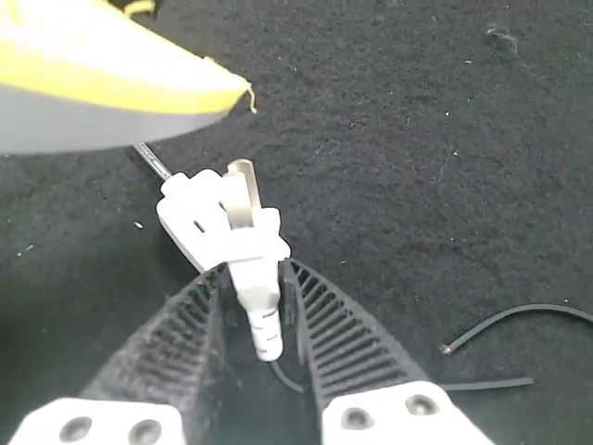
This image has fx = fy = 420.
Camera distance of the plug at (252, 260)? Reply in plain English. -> The depth of the plug at (252, 260) is 109 millimeters.
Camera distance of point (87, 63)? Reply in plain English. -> The depth of point (87, 63) is 60 millimeters.
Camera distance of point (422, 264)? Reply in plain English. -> The depth of point (422, 264) is 186 millimeters.
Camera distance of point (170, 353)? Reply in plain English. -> The depth of point (170, 353) is 87 millimeters.
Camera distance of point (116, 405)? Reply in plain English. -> The depth of point (116, 405) is 73 millimeters.
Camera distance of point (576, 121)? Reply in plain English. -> The depth of point (576, 121) is 230 millimeters.
